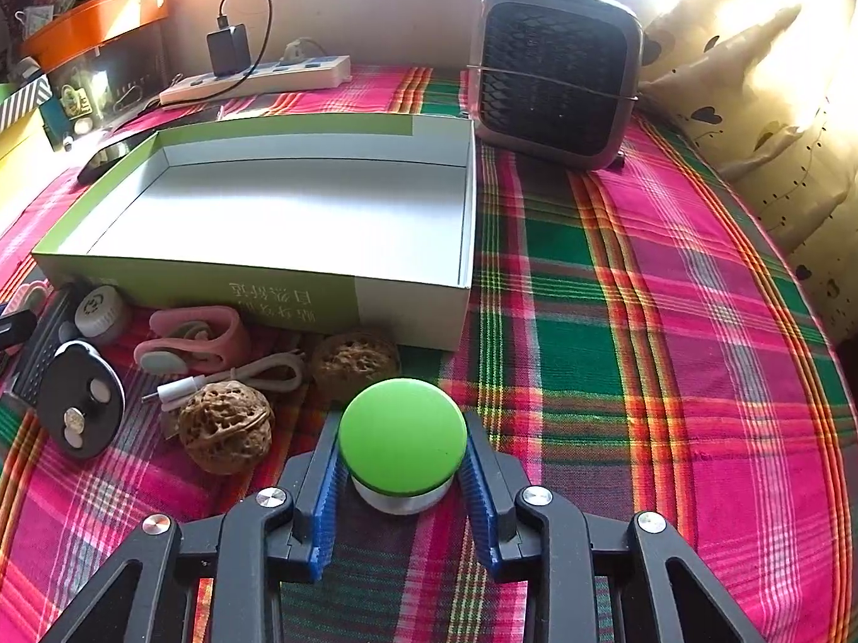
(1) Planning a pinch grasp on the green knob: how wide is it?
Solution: 0.032 metres.
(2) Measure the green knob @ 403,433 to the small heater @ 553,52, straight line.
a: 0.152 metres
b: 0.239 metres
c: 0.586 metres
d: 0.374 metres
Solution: b
